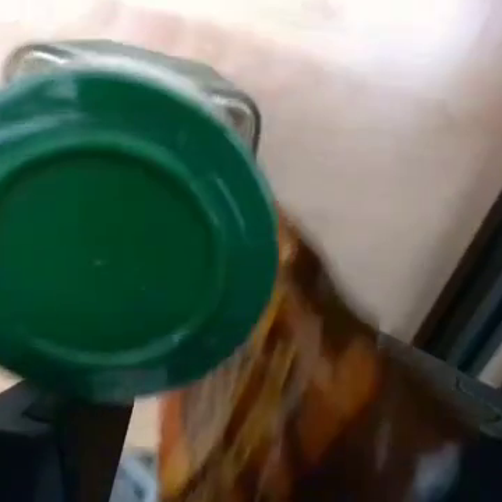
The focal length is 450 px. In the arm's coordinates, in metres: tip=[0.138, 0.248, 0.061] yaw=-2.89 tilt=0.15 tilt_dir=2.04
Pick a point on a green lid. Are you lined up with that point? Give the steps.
Green lid: at (95, 218)
Going straight down, the gripper lands at: (216, 219)
Error right in the picture ≈ -0.023 m
Error up in the picture ≈ 0.045 m
Picture right, in the arm's axes = (cos(yaw), sin(yaw)) = (cos(-2.89), sin(-2.89)) = (-0.969, -0.249)
Picture up, in the arm's axes = (-sin(yaw), cos(yaw)) = (0.249, -0.969)
Move = error right × picture right + error up × picture up = -0.023 × (-0.969, -0.249) + 0.045 × (0.249, -0.969) = (0.033, -0.038) m
Target = tip + move = (0.138, 0.248) + (0.033, -0.038) = (0.171, 0.210) m
Length of the move = √(0.033² + (-0.038)²) = 0.050 m
Lined up (within 0.02 m)? 0.050 ≥ 0.02, so no
